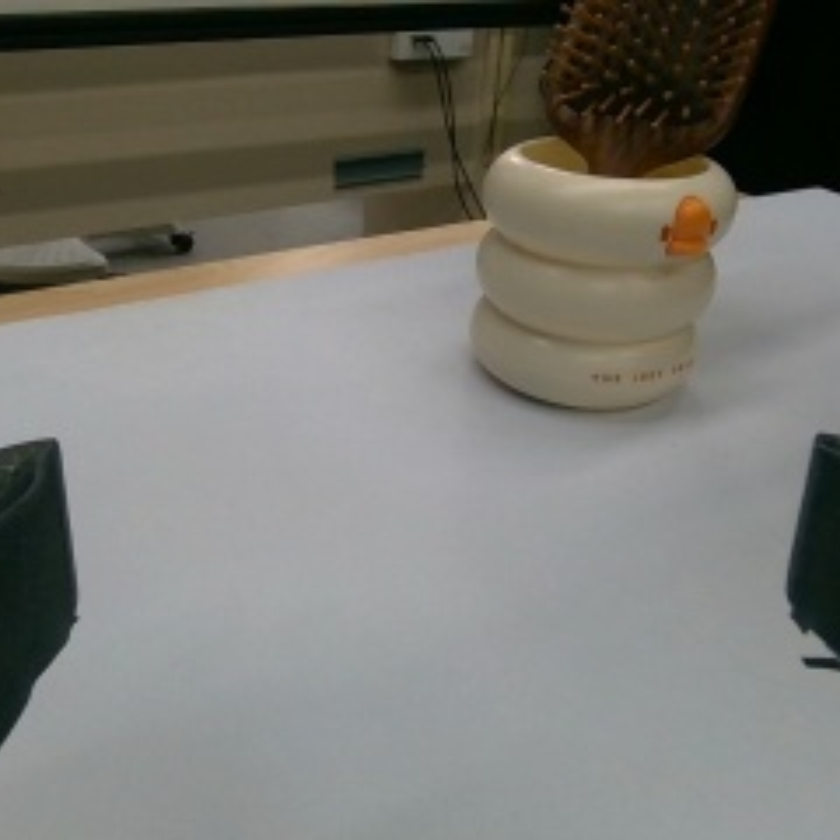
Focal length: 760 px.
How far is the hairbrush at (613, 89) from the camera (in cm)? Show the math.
Physical span ≈ 8.1 cm
Opposite edges: (540, 89), (743, 89)
Span in the image = 743 - 540 = 203 px
Depth = focal length · physical span / span in the image = 760 · 8.1 / 203 = 30.3 cm
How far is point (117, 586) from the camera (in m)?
0.24
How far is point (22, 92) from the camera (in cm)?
123.6
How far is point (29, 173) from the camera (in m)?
1.31
